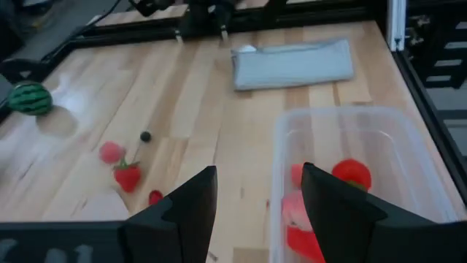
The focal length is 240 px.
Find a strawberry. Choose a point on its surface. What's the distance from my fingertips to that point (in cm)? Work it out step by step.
Where the fingertips would meet: pixel (257, 175), depth ~ 11.0 cm
Strawberry: pixel (128, 175), depth ~ 30.1 cm
Forward = object depth - fingertip depth = 30.1 - 11.0 = 19.1 cm
Right of the fingertips ~ -14.8 cm
Down from the fingertips ~ 3.5 cm
Distance = sqrt(forward**2 + right**2 + down**2) = sqrt(19.1**2 + (-14.8)**2 + 3.5**2) = 24.4 cm
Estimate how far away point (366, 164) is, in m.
0.281
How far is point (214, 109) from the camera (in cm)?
38.3
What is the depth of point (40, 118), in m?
0.448
